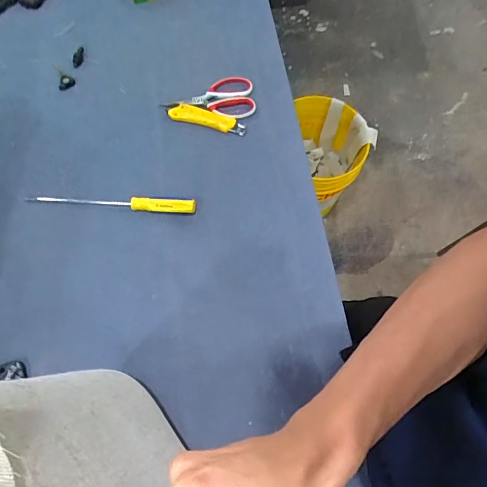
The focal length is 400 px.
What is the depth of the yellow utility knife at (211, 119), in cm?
79.8
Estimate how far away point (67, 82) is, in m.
0.826
